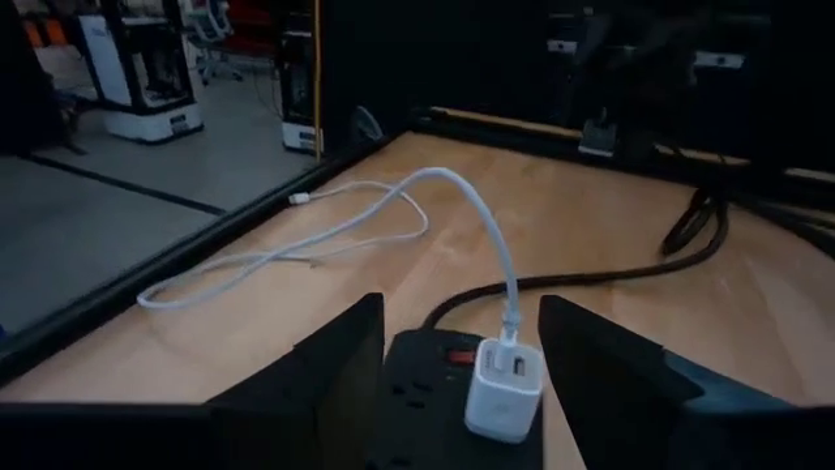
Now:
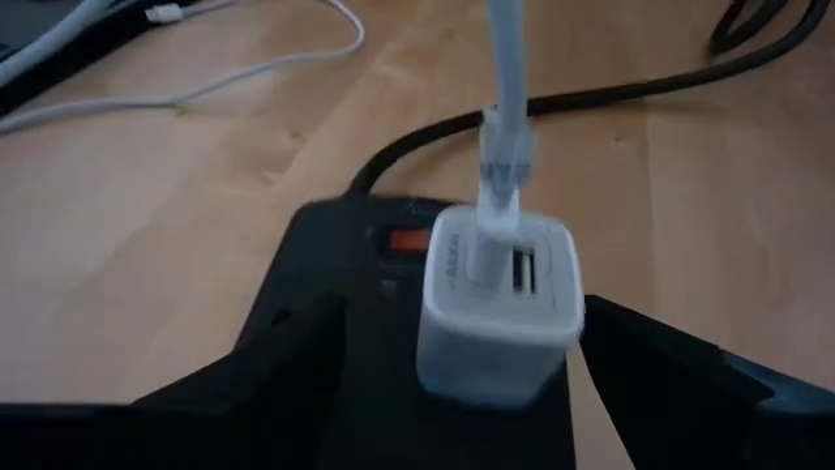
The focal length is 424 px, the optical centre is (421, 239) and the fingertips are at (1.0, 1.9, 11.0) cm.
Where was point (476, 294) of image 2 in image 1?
[498, 374]
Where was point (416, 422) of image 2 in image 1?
[466, 447]
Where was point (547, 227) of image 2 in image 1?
[530, 350]
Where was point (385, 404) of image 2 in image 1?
[451, 437]
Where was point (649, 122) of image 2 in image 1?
[614, 297]
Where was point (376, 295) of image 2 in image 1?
[443, 383]
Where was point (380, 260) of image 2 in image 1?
[445, 365]
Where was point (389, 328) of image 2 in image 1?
[453, 401]
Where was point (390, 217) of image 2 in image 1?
[450, 342]
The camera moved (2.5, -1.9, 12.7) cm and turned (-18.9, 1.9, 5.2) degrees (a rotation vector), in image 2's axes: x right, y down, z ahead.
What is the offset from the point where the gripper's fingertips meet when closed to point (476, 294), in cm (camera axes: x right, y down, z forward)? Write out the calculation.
In image 1: (498, 374)
Lens distortion: small
Corrected for the turn = (498, 374) rotated by (18.9, -1.9, -5.2) degrees = (485, 223)
Shift in y = 223 - 294 = -71 px
Pixels from centre = 223 - 239 = -16 px
Depth = (focal length * move down - pixels from centre * move ahead) / shift = (424 * (-1.9) - (-16) * 12.7) / (-71) = (-805.6 - (-203.2)) / (-71) = -602.4 / (-71) = 8.5 cm
Right of the camera = (x - centre x) * depth / focal length = (476 - 421) * 8.5 / 424 = 1.1 cm
Down from the camera = (y - centre y) * depth / focal length = (294 - 239) * 8.5 / 424 = 1.1 cm
From the fingertips = (right, down, depth) - fingertips = (1.1, 1.1, 8.5) - (1.0, 1.9, 11.0) = (0.1, -0.8, -2.5) cm
Between the fingers? maybe
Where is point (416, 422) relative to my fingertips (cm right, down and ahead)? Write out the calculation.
In image 1: (466, 447)
Lens distortion: small
Corrected for the turn = (466, 447) rotated by (18.9, -1.9, -5.2) degrees = (459, 289)
Shift in y = 289 - 422 = -133 px
Pixels from centre = 289 - 239 = 50 px
Depth = (focal length * move down - pixels from centre * move ahead) / shift = (424 * (-1.9) - 50 * 12.7) / (-133) = (-805.6 - 635) / (-133) = -1440.6 / (-133) = 10.8 cm
Right of the camera = (x - centre x) * depth / focal length = (416 - 421) * 10.8 / 424 = -0.1 cm
Down from the camera = (y - centre y) * depth / focal length = (422 - 239) * 10.8 / 424 = 4.7 cm
From the fingertips = (right, down, depth) - fingertips = (-0.1, 4.7, 10.8) - (1.0, 1.9, 11.0) = (-1.1, 2.8, -0.2) cm
Between the fingers? no
